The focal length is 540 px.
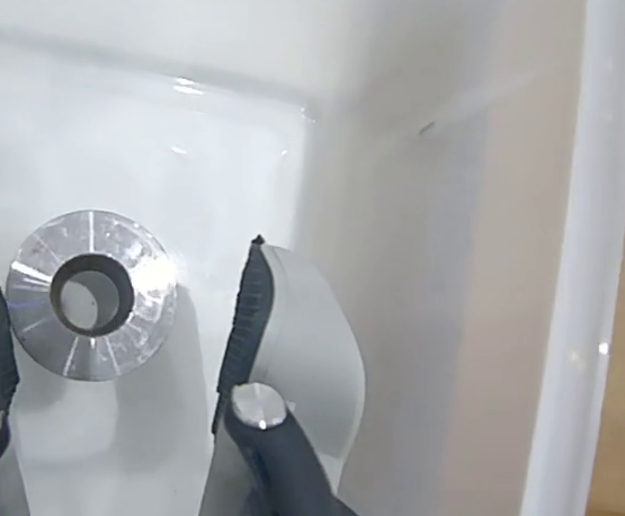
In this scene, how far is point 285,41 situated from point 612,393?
0.168 meters

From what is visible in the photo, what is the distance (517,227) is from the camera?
108 millimetres

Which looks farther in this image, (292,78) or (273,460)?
(292,78)

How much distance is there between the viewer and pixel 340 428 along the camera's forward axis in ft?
0.327

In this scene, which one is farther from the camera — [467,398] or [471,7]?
[471,7]

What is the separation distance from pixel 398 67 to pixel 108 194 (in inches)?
3.53

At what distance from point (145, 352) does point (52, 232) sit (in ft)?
0.110

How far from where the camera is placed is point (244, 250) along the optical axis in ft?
0.579

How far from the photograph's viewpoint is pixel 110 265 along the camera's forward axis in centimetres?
11.3

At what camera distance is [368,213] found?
157mm

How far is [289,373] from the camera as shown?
99mm

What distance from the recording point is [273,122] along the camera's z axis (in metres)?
0.183

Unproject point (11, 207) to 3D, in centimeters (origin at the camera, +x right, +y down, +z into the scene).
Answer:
(-9.1, -1.6, 14.9)

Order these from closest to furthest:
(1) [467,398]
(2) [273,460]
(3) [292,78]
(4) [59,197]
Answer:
(2) [273,460] → (1) [467,398] → (4) [59,197] → (3) [292,78]

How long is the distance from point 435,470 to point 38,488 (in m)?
0.114

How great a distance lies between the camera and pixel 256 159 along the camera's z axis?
180mm

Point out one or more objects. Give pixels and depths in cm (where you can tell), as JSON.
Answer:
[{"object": "clear bin", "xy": [576, 223]}, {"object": "small silver bushing", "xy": [88, 336], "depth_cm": 10.9}]

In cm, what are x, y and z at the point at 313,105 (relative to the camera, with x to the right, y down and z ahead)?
(-0.1, -4.9, 18.5)
